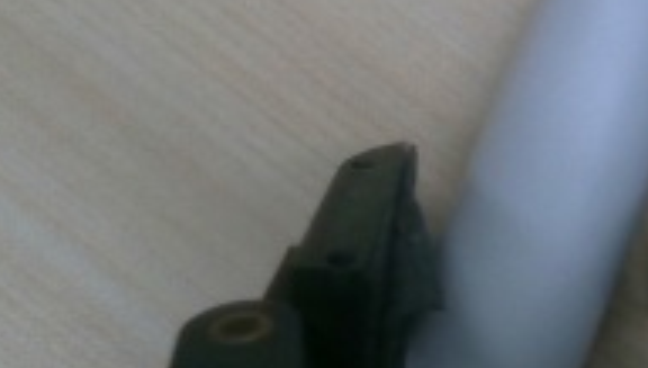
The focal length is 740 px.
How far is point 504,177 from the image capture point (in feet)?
0.31

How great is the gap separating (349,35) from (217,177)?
0.03 meters

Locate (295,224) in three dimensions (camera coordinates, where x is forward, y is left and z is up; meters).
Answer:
(0.128, 0.004, -0.007)

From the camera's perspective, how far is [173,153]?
13.1 centimetres

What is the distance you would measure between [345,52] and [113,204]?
47 mm

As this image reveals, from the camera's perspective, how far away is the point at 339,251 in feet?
0.24

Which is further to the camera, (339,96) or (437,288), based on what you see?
(339,96)

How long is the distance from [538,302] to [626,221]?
1.6cm

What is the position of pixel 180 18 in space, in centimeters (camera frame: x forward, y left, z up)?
(13.0, 2.3, 2.8)

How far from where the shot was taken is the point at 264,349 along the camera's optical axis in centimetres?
6.7

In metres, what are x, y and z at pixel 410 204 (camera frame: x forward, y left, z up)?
(0.091, -0.011, -0.002)

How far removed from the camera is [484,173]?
0.09 meters

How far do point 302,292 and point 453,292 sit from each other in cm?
2.6

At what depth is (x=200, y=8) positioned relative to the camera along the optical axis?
0.13 m

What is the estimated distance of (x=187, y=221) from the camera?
13.1 centimetres

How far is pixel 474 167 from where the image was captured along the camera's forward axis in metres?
0.10

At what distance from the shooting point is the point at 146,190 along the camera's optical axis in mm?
132

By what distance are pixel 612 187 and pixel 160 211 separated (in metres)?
0.07

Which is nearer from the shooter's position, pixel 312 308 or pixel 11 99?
pixel 312 308

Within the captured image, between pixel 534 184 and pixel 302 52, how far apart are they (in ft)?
0.16

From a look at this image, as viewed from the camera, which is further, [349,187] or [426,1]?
[426,1]
